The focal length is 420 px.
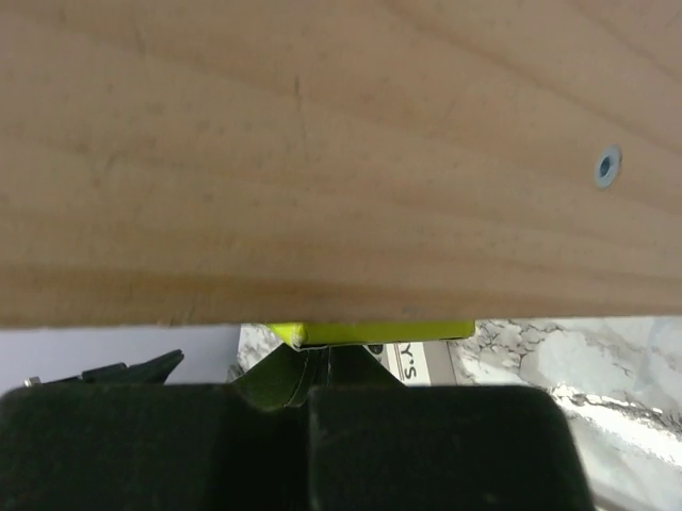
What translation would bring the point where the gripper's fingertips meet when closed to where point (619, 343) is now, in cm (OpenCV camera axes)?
(19.1, 3.8, 12.8)

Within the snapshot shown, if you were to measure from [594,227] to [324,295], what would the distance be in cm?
7.1

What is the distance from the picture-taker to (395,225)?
0.069m

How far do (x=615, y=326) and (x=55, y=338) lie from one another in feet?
2.957

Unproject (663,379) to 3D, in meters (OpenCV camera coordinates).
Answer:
(0.197, 0.075, 0.255)

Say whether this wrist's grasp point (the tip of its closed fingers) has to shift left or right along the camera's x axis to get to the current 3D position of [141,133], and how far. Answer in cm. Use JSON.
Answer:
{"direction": "left", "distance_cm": 1.7}

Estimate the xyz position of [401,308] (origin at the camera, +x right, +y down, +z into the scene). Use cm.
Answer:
(1.0, 0.9, 7.4)

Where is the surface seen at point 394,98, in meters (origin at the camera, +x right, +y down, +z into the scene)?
(0.008, -0.024, 0.063)

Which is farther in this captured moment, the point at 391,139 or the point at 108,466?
the point at 391,139

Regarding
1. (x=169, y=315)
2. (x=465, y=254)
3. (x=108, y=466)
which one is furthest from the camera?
(x=465, y=254)

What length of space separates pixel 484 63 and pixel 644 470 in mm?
303

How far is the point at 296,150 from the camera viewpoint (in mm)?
58

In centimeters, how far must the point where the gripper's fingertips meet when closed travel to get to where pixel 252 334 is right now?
76.7

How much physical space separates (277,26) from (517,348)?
34.4cm

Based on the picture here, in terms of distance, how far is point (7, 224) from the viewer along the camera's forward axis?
44mm

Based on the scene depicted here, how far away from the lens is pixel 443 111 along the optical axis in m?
0.068

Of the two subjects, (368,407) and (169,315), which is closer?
(368,407)

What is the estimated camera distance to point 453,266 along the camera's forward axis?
78 mm

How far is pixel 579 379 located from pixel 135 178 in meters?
0.331

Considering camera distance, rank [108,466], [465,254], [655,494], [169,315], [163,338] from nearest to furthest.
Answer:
[108,466], [169,315], [465,254], [655,494], [163,338]

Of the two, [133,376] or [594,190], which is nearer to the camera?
[594,190]

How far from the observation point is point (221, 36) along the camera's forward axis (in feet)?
0.163

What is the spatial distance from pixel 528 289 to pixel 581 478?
66 millimetres

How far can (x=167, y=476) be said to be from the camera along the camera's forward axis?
0.030 meters

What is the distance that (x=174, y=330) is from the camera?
913 millimetres

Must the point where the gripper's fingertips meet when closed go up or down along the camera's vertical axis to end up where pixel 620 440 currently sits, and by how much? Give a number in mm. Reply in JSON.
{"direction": "down", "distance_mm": 101}

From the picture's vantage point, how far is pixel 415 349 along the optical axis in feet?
1.309
